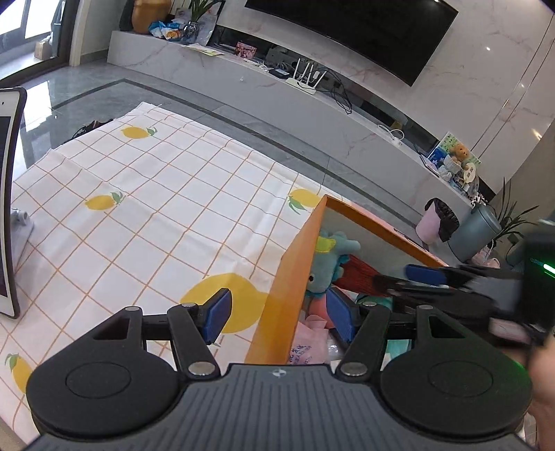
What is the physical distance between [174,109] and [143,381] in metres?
1.548

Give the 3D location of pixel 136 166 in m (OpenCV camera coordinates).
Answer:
(-0.217, -0.101, 0.344)

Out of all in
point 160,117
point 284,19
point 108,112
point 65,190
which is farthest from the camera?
point 284,19

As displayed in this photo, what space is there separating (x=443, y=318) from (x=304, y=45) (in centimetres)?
182.7

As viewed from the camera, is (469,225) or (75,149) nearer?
(75,149)

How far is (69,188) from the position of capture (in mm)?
265

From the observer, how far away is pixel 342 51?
1353 mm

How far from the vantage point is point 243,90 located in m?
1.460

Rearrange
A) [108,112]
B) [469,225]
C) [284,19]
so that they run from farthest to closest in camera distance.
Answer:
1. [469,225]
2. [284,19]
3. [108,112]

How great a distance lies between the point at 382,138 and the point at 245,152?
1.258 meters

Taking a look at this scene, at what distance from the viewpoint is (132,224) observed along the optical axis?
28.0 centimetres

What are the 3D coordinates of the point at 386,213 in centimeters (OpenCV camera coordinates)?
(63.5, -11.3, 144.4)

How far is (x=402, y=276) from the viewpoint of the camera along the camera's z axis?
320 mm

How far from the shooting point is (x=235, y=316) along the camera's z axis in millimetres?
265

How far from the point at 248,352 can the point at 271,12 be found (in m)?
1.790

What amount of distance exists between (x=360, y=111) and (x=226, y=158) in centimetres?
148.8

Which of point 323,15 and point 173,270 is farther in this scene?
point 323,15

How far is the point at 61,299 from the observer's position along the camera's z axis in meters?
0.187

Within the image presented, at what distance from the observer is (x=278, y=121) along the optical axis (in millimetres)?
1542

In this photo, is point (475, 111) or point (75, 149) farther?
point (475, 111)

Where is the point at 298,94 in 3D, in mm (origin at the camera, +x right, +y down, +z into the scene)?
(113, -824, 1399)

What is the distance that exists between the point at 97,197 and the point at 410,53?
171.1 cm

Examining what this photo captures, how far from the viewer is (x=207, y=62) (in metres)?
1.373
